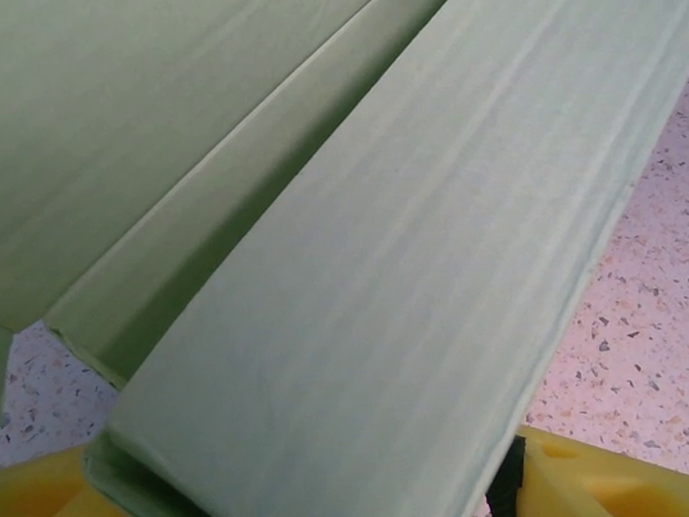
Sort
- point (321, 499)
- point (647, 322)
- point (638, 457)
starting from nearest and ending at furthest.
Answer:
point (321, 499) < point (638, 457) < point (647, 322)

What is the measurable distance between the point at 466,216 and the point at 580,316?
131 millimetres

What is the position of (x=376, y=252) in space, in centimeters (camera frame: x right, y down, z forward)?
(0.4, -0.1, 6.6)

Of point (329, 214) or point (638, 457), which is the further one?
point (638, 457)

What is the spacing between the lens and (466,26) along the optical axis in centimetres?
8.8

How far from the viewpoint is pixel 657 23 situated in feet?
0.29

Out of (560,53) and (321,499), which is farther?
(560,53)

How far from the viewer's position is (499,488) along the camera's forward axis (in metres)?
0.09

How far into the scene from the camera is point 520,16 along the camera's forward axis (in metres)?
0.09

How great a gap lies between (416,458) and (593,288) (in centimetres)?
15.4

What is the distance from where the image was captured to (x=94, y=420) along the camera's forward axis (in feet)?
0.52

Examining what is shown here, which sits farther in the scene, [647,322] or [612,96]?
[647,322]

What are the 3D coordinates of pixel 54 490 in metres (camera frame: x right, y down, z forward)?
(-0.042, 0.033, 0.069)

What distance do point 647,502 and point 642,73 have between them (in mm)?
65

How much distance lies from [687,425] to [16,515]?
178 mm

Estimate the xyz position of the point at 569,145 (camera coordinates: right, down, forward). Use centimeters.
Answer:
(3.3, -1.7, 7.5)

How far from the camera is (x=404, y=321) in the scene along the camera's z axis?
2.39 inches

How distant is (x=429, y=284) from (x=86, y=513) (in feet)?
0.17

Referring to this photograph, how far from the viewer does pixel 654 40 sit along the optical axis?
0.282 feet

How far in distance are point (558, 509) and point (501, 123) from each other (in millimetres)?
55

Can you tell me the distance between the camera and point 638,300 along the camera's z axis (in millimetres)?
181

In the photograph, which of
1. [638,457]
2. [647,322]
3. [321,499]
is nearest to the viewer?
[321,499]

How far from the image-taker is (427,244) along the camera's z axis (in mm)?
66
